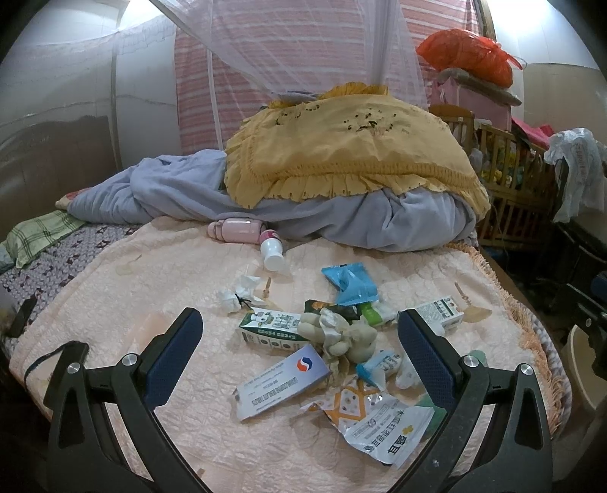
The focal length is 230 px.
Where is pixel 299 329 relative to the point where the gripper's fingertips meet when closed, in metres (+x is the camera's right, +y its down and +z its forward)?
(-0.001, 0.068, 0.152)

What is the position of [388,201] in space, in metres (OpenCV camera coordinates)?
(0.187, -0.097, 0.468)

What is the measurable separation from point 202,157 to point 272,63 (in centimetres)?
49.3

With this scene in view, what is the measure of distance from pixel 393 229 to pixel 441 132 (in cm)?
33.3

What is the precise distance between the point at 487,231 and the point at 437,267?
36.23 inches

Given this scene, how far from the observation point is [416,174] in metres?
0.45

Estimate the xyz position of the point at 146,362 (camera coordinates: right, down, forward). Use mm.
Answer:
(-56, 42, 64)

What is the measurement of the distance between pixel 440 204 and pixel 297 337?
0.39 meters

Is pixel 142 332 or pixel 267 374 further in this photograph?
pixel 142 332

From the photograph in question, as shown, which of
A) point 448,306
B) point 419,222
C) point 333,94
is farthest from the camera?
point 333,94

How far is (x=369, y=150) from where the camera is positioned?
18.14 inches

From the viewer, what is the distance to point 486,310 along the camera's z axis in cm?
31.3

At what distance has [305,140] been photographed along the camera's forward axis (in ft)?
1.66

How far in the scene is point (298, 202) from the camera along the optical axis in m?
0.54

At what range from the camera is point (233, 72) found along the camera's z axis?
1.12 m

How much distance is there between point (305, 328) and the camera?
279 mm

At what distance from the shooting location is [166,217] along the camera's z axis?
688mm

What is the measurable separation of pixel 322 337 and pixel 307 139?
432 mm

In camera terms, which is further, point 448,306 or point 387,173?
point 387,173

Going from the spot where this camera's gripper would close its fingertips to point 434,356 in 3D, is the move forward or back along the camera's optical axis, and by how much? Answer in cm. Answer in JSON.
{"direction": "back", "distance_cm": 5.8}

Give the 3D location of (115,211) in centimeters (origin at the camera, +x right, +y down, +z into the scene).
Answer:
(-73.8, -14.3, 71.3)

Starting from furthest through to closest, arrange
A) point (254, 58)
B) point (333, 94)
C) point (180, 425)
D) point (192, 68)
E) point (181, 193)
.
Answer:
point (192, 68), point (181, 193), point (333, 94), point (254, 58), point (180, 425)

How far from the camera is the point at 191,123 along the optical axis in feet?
4.41

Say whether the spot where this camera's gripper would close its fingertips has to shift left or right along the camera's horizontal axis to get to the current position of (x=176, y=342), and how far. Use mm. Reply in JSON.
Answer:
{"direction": "left", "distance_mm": 51}

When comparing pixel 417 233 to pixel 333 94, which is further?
pixel 333 94

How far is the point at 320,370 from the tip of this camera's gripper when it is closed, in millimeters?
158

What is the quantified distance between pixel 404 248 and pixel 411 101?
0.58m
